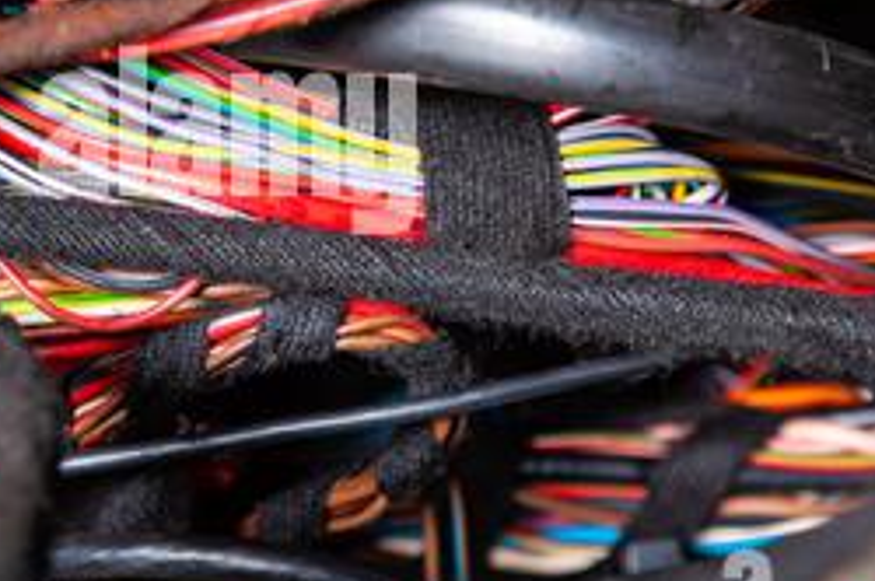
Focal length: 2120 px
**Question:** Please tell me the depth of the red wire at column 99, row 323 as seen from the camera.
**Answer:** 439 mm

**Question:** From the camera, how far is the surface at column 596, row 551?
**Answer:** 530 mm

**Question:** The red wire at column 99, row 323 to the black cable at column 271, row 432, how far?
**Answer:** 42 mm

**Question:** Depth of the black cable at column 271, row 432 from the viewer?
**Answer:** 439 mm

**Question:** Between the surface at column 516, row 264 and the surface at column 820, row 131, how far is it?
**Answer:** 64 mm

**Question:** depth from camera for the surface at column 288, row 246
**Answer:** 409 mm

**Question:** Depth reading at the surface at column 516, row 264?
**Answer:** 411 mm

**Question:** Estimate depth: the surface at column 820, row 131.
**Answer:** 409 mm

